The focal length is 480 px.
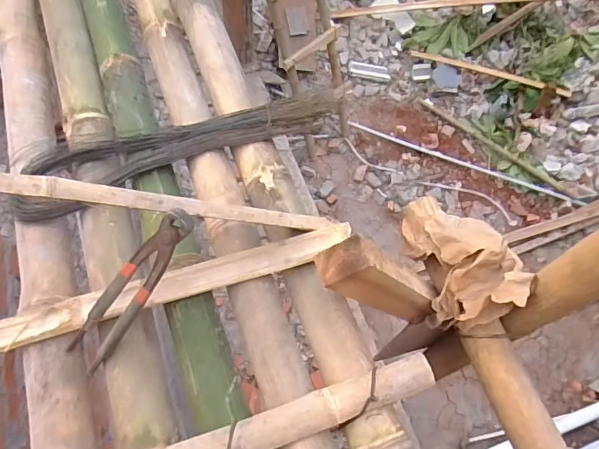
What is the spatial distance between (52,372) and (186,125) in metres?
0.35

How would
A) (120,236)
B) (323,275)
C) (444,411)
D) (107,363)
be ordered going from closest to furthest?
(323,275)
(107,363)
(120,236)
(444,411)

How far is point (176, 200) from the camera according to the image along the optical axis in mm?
476

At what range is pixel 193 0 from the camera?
0.75m

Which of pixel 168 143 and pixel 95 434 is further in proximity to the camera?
pixel 168 143

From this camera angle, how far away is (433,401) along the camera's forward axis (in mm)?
2589

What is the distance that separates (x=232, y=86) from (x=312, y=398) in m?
0.43

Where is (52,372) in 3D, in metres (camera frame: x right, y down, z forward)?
(-0.269, 0.162, 0.514)

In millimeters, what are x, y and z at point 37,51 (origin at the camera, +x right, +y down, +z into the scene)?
(-414, -273, 744)

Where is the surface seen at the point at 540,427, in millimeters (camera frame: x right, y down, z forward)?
(293, 247, 588)

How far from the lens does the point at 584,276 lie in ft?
1.69

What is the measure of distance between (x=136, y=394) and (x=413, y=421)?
7.819 feet

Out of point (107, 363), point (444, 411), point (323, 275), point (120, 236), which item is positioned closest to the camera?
point (323, 275)

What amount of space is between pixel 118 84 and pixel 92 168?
0.492 feet

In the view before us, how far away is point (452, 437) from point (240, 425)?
7.986ft

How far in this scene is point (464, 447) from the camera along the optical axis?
100.34 inches

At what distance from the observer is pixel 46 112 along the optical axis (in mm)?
692

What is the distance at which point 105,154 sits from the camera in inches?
24.97

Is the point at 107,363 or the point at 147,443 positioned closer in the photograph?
the point at 147,443

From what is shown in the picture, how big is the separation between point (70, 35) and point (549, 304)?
76.6 centimetres

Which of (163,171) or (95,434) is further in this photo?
(163,171)

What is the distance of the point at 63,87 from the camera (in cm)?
68.9

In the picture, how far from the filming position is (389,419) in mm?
492
